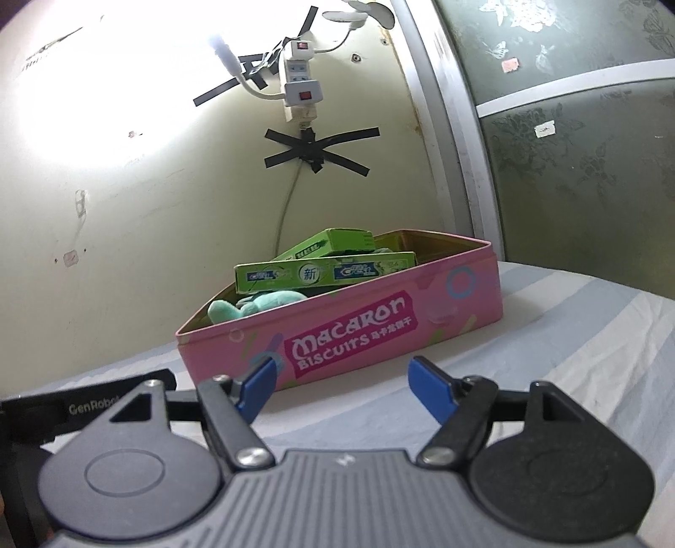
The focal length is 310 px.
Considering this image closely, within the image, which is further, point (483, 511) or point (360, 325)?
point (360, 325)

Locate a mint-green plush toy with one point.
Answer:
[253, 306]

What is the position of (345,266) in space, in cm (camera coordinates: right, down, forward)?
(-0.1, -2.7, 33.0)

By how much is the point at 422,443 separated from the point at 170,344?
466 millimetres

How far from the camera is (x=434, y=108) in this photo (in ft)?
1.76

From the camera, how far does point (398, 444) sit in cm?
16.3

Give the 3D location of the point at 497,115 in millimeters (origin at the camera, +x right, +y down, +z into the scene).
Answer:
(246, -288, 409)

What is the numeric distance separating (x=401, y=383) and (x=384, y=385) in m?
0.01

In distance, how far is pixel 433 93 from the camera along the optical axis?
0.53 metres

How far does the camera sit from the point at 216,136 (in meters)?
0.46

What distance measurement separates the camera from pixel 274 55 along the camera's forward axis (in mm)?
431

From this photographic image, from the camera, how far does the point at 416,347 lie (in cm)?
25.6

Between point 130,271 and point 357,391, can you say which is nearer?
point 357,391

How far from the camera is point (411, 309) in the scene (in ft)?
0.81

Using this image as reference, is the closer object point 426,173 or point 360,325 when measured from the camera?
point 360,325

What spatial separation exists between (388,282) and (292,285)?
0.399 ft

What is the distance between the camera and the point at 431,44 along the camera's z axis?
1.532ft

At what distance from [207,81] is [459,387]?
60.2cm
